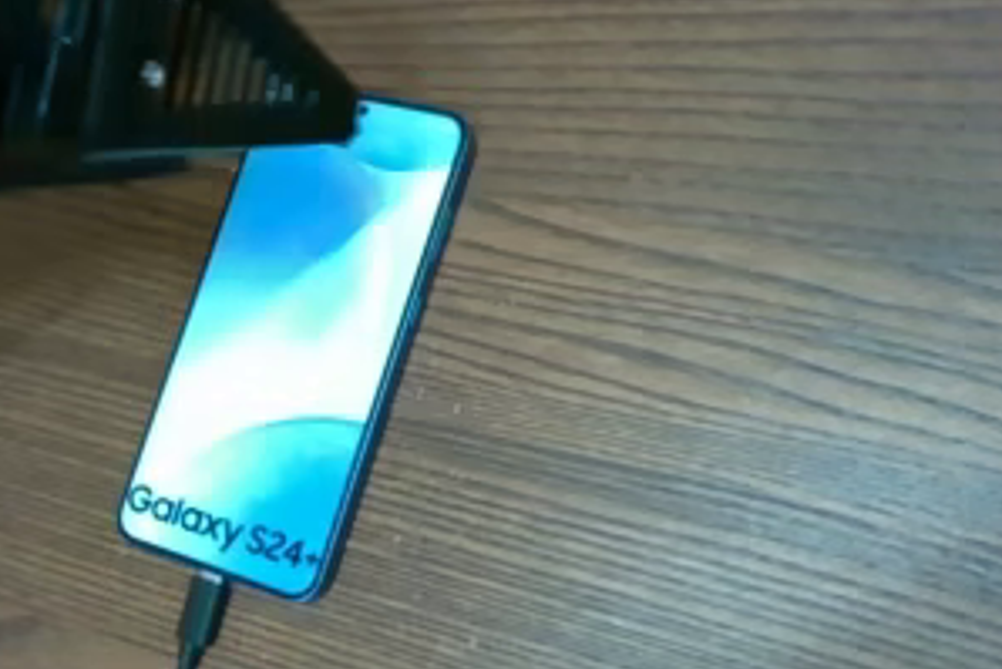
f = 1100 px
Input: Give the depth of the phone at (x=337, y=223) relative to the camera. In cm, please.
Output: 34.3
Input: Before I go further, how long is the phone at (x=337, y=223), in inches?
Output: 6.1
